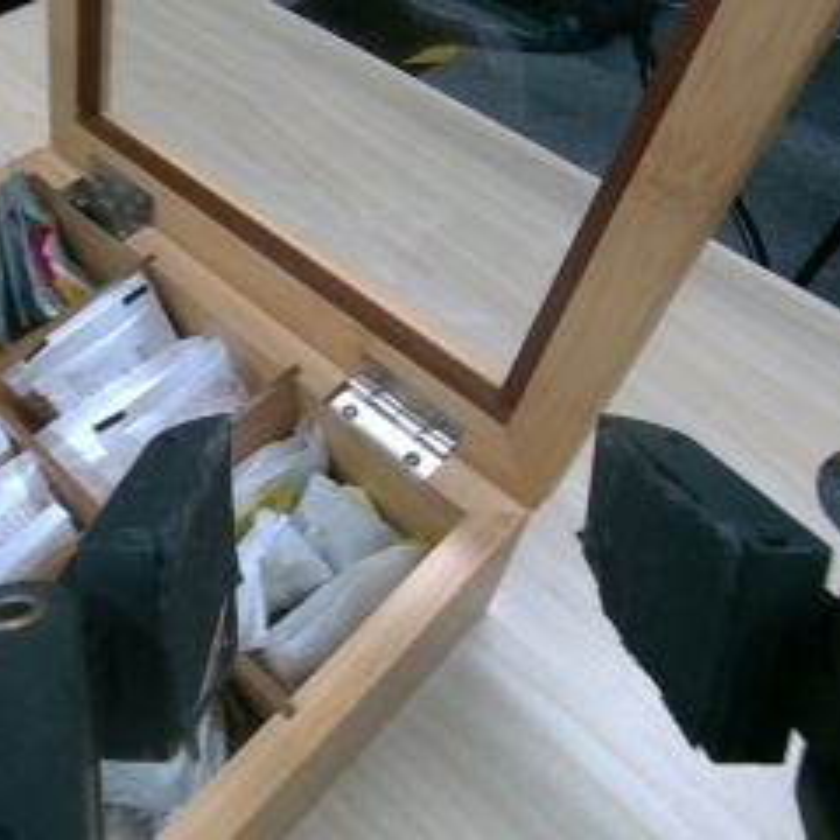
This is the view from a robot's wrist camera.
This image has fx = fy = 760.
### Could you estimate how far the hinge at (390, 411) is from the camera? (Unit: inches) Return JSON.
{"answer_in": 8.7}

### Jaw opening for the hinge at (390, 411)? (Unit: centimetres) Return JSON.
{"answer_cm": 1.8}

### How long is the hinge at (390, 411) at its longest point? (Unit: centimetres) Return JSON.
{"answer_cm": 3.7}

